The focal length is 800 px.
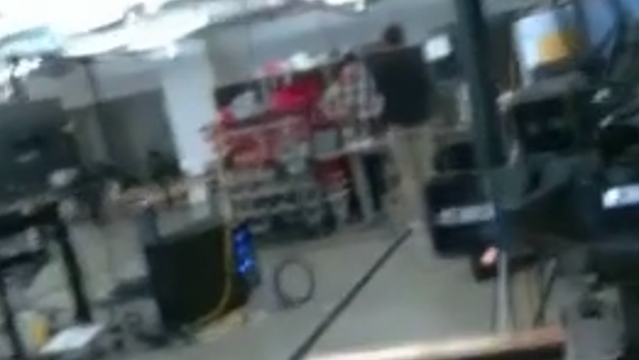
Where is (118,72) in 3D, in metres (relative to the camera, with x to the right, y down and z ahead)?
(-1.277, -0.675, 5.345)

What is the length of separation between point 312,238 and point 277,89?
1.02 metres

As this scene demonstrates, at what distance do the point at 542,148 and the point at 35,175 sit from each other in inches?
142.16

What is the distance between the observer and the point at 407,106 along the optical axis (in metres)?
5.19

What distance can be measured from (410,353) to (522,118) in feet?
1.26

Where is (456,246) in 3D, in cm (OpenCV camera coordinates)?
(10.2, 4.9, 58.1)

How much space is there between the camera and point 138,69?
17.505ft

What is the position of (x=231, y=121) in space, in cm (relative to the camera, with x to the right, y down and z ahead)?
(-56.5, -37.0, 535.1)

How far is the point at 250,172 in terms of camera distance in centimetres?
536.6

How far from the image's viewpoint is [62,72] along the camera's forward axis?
5359mm

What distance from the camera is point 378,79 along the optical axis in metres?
5.19

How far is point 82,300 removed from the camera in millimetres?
4503

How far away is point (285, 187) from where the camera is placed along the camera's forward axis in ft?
17.55

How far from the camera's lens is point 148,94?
534.9cm

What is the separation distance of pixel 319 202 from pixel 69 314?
1.74 m

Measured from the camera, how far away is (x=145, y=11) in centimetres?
530.4
